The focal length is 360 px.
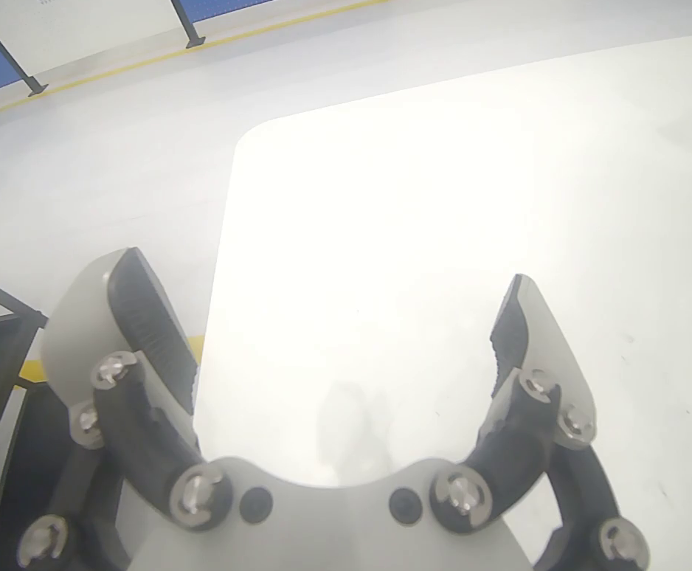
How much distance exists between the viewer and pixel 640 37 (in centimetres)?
154.6

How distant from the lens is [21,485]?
33.90 inches

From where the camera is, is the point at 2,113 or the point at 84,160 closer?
the point at 84,160

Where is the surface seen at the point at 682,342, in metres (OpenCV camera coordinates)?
(0.215, 0.037, 0.222)

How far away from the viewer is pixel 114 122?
2.07 meters

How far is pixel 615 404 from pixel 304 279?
0.754 feet

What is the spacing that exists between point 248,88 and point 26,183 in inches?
56.08

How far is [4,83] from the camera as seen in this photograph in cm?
257.6

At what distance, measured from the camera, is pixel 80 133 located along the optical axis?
209.0cm

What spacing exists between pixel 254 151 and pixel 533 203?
315mm

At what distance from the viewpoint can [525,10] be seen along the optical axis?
73.39 inches

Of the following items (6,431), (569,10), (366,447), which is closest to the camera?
(366,447)

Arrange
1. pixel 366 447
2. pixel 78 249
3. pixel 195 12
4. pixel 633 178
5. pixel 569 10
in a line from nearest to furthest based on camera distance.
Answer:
pixel 366 447, pixel 633 178, pixel 78 249, pixel 569 10, pixel 195 12

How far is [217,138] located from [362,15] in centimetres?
140.4

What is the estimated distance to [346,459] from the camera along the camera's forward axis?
222 mm

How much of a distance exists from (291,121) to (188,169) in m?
1.44

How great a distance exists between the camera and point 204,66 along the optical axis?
2.26 m

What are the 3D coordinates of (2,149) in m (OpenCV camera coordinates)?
(-2.425, -0.948, 2.229)

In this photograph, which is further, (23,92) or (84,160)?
(23,92)

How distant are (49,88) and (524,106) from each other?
3.84 meters

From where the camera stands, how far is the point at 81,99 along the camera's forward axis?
238.9cm

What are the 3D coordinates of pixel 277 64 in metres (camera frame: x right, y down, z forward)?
(-0.424, -1.358, 2.052)

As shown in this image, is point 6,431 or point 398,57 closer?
point 6,431
